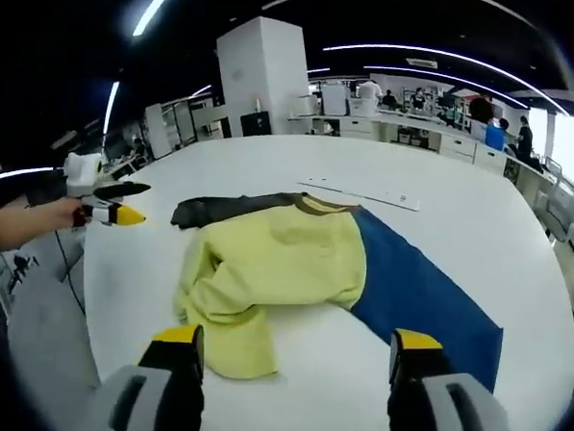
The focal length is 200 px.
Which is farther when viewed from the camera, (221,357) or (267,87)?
(267,87)

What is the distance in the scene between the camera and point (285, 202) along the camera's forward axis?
1.353 ft

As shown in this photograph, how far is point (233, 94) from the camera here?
2.633 metres

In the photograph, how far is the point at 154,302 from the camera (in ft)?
0.750

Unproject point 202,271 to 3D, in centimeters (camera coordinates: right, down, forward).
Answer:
(-9.6, 6.2, 20.9)

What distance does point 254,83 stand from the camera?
2.351 meters

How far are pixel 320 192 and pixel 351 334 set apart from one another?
0.323 m

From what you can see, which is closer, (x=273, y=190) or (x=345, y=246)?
(x=345, y=246)

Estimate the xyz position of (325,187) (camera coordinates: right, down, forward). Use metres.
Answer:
(0.089, -0.067, 0.466)

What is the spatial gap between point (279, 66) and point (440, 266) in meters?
3.005

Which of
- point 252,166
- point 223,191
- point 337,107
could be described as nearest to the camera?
point 223,191

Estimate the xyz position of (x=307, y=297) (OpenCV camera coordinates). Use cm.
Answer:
(2.2, 9.0, 20.8)

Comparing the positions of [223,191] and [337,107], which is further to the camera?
[337,107]

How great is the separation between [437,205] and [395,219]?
140 mm

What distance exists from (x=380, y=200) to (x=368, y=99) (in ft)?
6.656

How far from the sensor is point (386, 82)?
4862mm

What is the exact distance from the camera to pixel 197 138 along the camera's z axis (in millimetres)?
5750

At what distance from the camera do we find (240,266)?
0.696 ft

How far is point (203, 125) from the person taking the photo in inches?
222.11

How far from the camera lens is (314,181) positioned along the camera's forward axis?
1.650 ft

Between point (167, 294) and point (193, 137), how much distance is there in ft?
22.562

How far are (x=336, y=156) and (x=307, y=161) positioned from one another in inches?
4.36

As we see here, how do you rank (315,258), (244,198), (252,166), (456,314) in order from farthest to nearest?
(252,166), (244,198), (315,258), (456,314)
